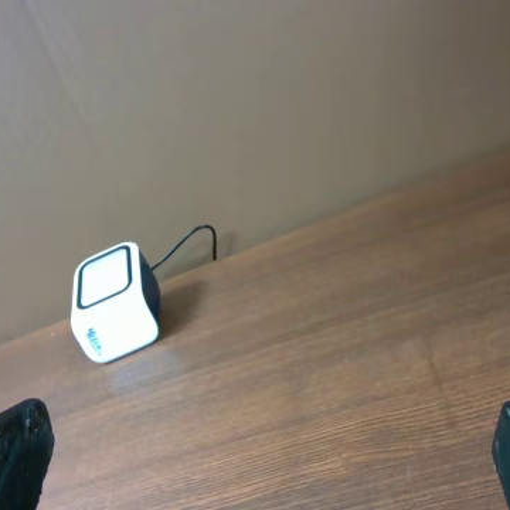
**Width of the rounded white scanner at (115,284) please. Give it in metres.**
Approx. 0.103 metres

